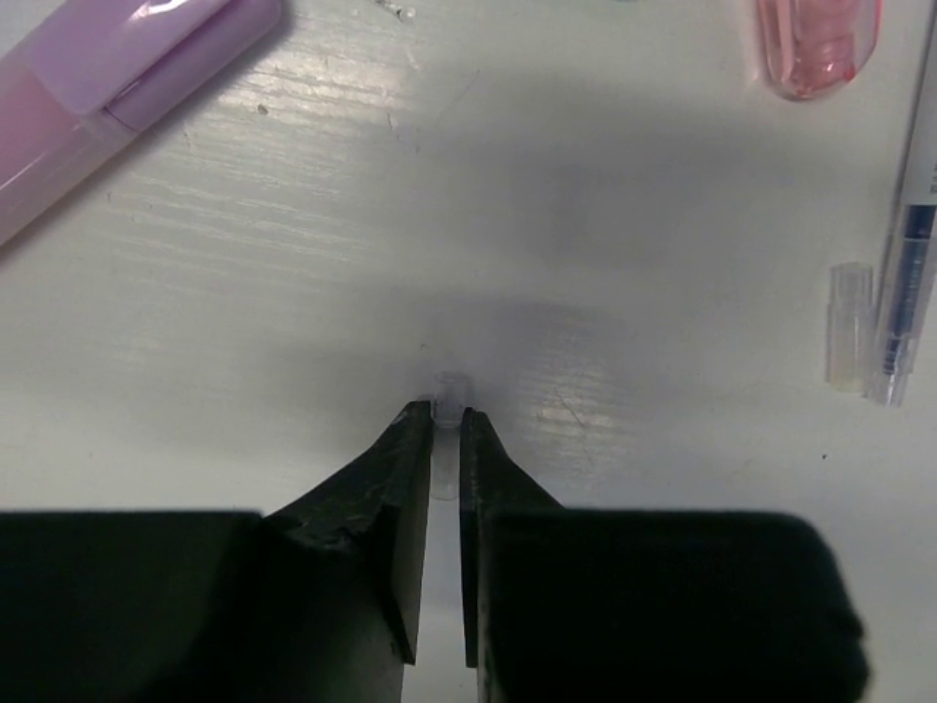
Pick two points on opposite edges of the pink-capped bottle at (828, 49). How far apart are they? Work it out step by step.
Actual size ≈ 2.3 cm
Edges: (764, 49), (873, 49)
Size in pixels = 873 - 764 = 109 px
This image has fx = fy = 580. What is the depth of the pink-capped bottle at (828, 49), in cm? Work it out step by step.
Depth = focal length × actual size / size in pixels = 580 × 2.3 / 109 = 12.2 cm
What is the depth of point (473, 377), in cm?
14.8
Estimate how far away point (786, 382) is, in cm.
15.6
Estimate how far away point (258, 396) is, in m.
0.146
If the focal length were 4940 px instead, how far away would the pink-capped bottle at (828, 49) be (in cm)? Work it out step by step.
Depth = focal length × actual size / size in pixels = 4940 × 2.3 / 109 = 104.2 cm
